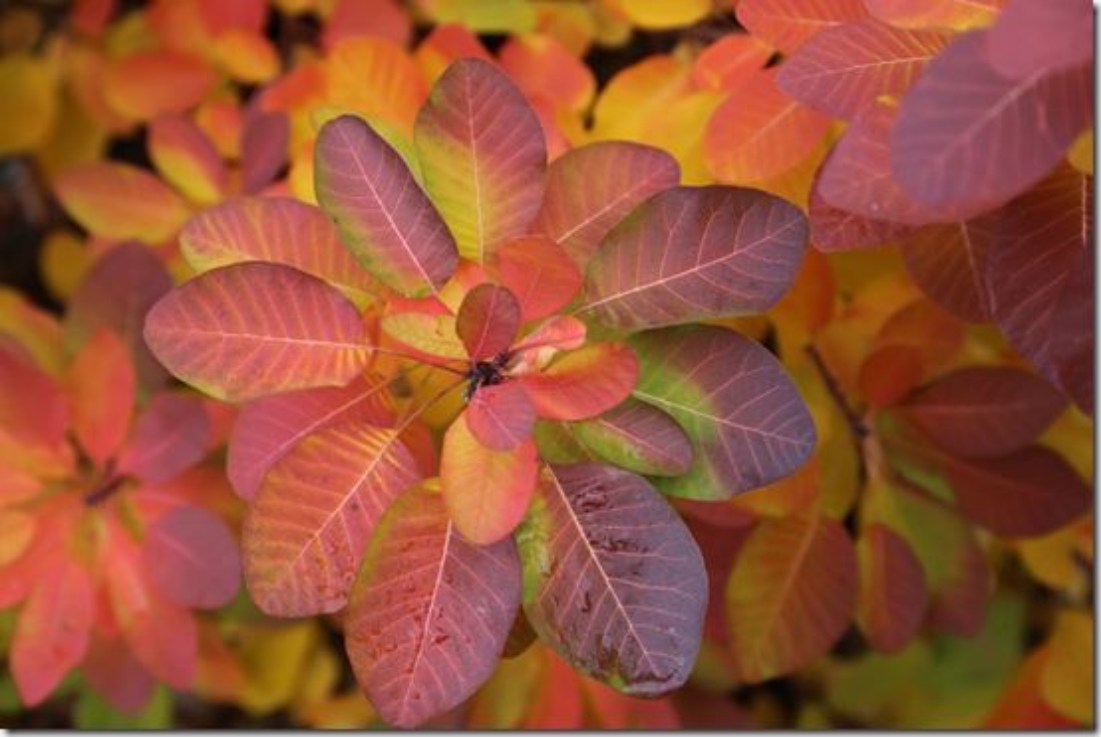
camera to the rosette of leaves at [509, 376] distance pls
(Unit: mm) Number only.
504
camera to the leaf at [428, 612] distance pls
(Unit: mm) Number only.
488
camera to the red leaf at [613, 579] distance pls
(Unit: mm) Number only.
489
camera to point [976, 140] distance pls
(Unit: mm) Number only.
438
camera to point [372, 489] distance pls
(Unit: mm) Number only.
497
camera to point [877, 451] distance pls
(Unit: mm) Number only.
627
